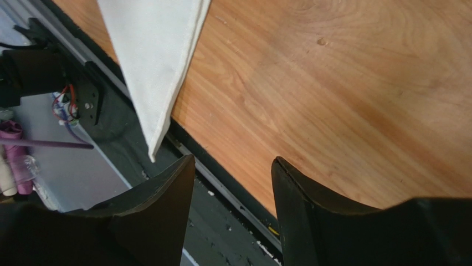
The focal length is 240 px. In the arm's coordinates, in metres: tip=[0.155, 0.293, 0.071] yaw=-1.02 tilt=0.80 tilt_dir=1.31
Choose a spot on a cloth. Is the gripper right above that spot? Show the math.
Cloth: at (153, 27)
Spot straight below the gripper: (275, 132)
Offset right in the image ~ -0.136 m
Offset up in the image ~ 0.087 m
Image right, in the arm's axes = (cos(yaw), sin(yaw)) = (cos(-1.02), sin(-1.02)) = (0.523, -0.852)
Image up, in the arm's axes = (-sin(yaw), cos(yaw)) = (0.852, 0.523)
Move = offset right * image right + offset up * image up = -0.136 * (0.523, -0.852) + 0.087 * (0.852, 0.523) = (0.003, 0.161) m
New position = tip + move = (0.155, 0.293) + (0.003, 0.161) = (0.158, 0.454) m
Length of the move = sqrt(0.003**2 + 0.161**2) = 0.161 m
Lined up (within 0.02 m)? 0.161 >= 0.02, so no
